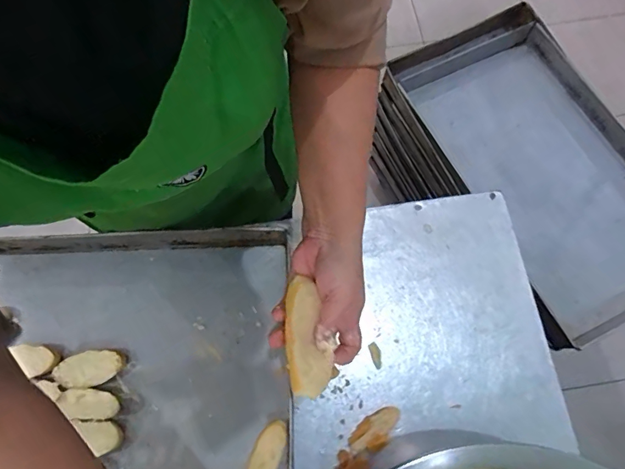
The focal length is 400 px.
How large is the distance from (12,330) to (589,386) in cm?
145.2

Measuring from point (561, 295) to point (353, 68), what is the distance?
0.661 m

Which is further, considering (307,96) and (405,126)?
(405,126)

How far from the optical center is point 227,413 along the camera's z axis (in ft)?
1.783

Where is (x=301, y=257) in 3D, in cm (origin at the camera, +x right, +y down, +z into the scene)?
(-1.0, 2.3, 39.1)

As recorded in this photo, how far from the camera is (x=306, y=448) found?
1.744ft

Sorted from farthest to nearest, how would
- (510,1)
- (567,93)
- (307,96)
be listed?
(510,1) → (567,93) → (307,96)

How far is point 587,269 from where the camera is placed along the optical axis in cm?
80.2

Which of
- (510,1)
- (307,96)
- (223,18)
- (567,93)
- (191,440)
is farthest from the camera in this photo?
(510,1)

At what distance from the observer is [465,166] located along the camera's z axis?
86.6 centimetres

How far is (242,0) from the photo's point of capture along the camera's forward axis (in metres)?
0.219

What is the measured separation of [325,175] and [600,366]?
4.144 ft

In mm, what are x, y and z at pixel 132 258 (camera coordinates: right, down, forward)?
(-275, 36, 611)

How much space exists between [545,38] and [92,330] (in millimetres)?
1074

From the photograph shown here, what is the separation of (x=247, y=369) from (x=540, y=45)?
0.941 m

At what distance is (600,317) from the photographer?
0.760 metres

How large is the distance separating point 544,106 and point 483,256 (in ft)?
1.684

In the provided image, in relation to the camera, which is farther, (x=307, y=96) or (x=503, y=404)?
(x=503, y=404)

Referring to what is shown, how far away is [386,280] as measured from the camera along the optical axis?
1.948ft

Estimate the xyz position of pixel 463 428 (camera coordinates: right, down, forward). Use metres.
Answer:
(0.201, 0.258, 0.534)

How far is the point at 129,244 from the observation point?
1.914 ft

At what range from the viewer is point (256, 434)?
528 mm

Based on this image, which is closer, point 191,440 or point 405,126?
point 191,440
